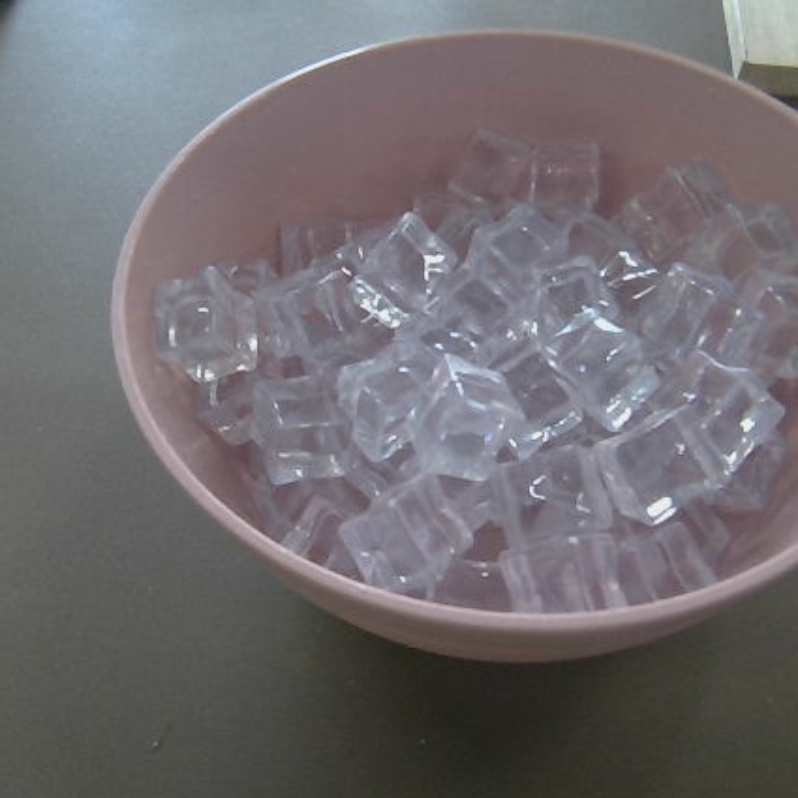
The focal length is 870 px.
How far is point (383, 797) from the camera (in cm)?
24.1
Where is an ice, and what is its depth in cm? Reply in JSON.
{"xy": [207, 337], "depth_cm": 24.1}
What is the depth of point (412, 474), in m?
0.230
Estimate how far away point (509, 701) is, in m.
0.255
